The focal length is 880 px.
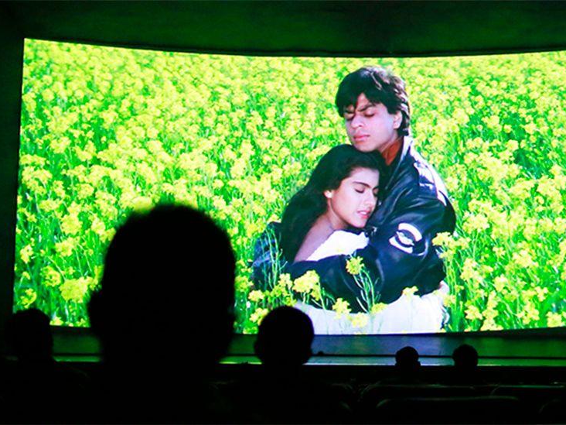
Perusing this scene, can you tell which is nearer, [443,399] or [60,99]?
[443,399]

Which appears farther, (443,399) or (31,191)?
(31,191)

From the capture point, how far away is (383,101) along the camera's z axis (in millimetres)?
7716

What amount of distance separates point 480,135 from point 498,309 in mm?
1525

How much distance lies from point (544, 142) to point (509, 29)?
40.8 inches

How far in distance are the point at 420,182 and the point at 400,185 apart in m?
0.18

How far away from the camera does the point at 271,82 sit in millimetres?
7773

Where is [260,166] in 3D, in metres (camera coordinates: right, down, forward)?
(-0.19, -0.40, 7.71)

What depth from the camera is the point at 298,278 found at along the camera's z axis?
7634 mm

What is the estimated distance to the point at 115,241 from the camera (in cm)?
80

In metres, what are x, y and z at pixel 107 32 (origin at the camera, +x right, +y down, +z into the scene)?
(-1.50, -1.53, 7.54)

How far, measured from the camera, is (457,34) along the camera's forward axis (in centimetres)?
742

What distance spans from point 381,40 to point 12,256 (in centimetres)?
365

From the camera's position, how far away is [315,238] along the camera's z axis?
301 inches

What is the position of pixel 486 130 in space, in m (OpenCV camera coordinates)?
(1.80, -0.72, 7.67)

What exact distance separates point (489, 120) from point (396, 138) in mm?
838

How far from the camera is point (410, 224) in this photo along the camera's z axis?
7.63 m

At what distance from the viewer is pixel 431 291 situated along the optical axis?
753 cm

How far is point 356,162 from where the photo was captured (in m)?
7.75

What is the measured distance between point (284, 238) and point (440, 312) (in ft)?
4.91

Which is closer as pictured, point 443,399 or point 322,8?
point 443,399
